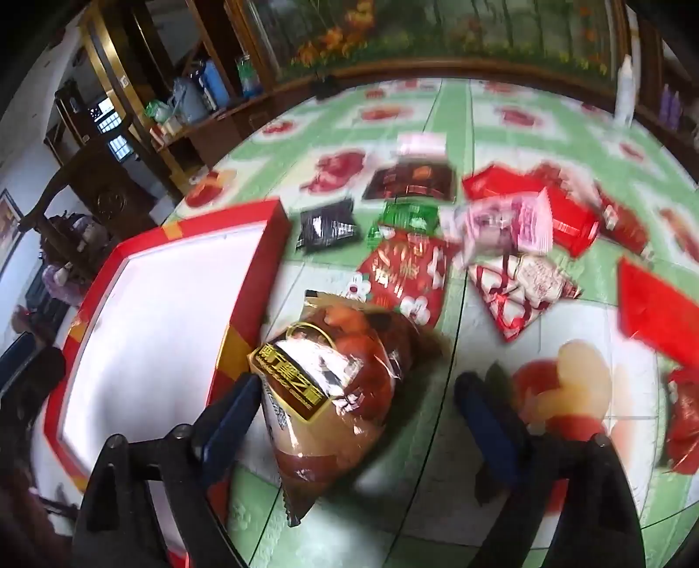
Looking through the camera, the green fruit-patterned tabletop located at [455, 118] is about 287 mm away.
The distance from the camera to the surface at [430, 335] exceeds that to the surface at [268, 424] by 45 mm.
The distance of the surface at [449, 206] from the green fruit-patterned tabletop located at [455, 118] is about 217 mm.
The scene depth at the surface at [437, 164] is 203 mm.
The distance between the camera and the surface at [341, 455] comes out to 84 mm.
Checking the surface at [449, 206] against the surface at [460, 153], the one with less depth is the surface at [449, 206].
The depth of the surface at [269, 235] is 176 mm.
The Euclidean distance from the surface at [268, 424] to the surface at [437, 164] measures 225 mm.
